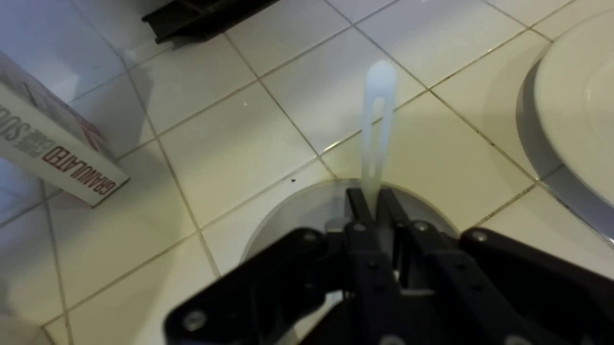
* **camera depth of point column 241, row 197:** 0.286 metres.
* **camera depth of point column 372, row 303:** 0.082 metres.
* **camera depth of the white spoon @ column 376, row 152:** 0.185 metres.
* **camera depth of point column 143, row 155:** 0.327 metres.
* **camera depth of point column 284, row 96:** 0.331 metres.
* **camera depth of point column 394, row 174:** 0.271 metres.
